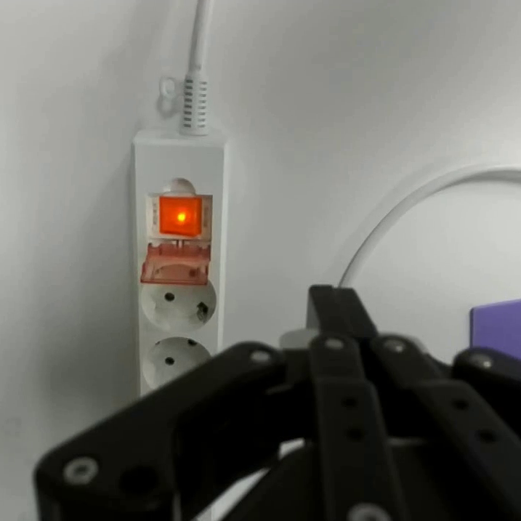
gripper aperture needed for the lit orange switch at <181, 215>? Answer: I'd say 0.023 meters.
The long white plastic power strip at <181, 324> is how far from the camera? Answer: I'd say 0.302 meters.
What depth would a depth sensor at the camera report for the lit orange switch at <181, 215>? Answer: Its depth is about 0.277 meters.
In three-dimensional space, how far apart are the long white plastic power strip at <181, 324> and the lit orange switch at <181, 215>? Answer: Looks like 0.065 meters.
